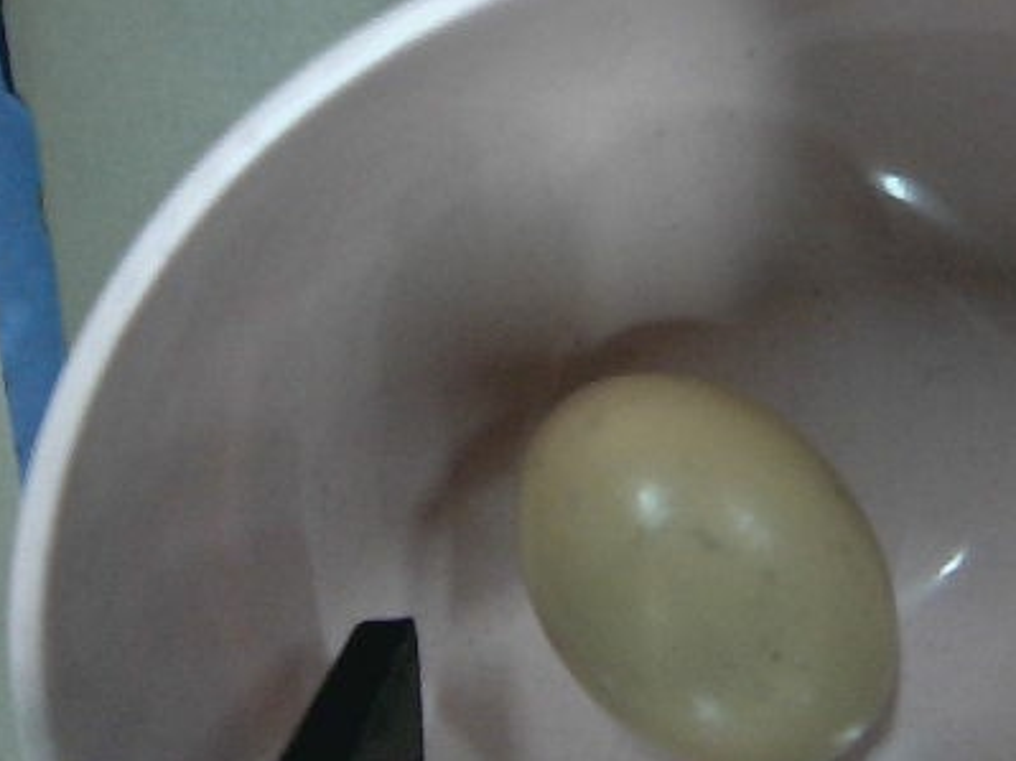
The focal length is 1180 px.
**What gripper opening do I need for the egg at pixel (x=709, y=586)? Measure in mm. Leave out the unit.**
57

